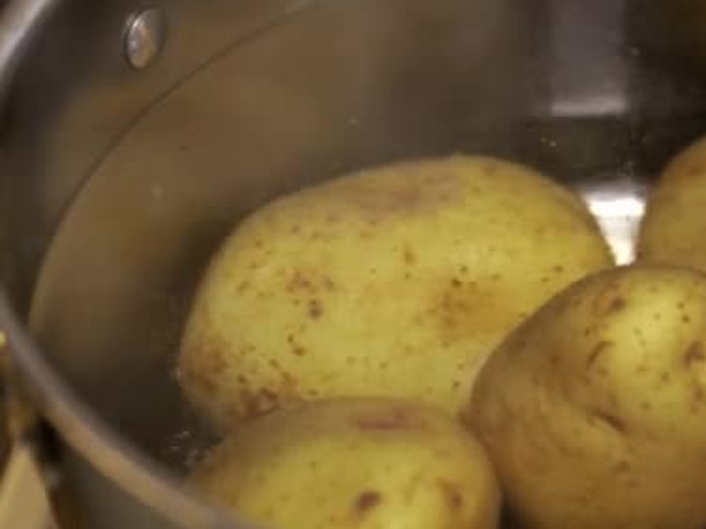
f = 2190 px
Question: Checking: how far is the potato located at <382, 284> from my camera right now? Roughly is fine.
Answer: 0.45 metres.

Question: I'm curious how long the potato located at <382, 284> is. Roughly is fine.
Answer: 0.09 metres.

